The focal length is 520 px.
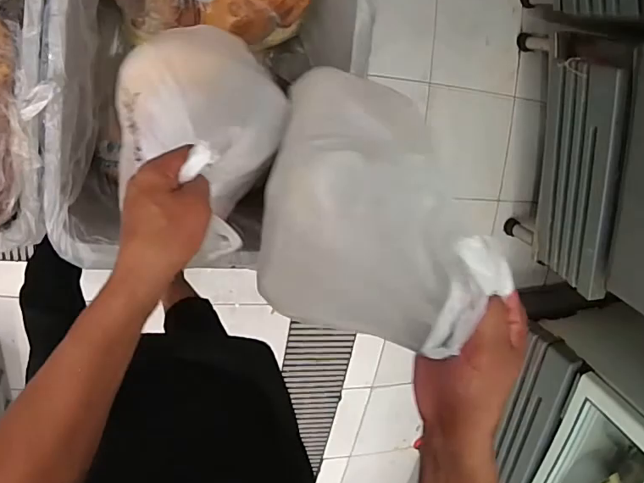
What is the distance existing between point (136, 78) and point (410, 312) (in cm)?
35.9

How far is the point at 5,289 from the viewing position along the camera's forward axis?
1130mm

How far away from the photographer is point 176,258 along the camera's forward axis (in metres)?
0.37

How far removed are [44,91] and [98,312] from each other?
0.897ft

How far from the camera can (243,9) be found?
1.963ft

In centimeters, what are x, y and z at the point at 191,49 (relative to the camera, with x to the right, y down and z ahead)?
(-12.7, -19.5, 49.2)

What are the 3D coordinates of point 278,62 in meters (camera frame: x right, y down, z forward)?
(-0.062, -0.284, 0.801)

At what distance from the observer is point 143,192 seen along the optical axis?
0.38 metres

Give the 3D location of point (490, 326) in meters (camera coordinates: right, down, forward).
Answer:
(0.107, 0.052, 0.310)

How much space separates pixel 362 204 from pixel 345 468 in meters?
1.59

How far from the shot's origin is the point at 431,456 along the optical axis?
0.35m

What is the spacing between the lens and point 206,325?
1.00m

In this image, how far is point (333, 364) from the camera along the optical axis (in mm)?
1534

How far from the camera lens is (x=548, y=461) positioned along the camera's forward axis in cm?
124.2

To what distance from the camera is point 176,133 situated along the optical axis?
0.45m
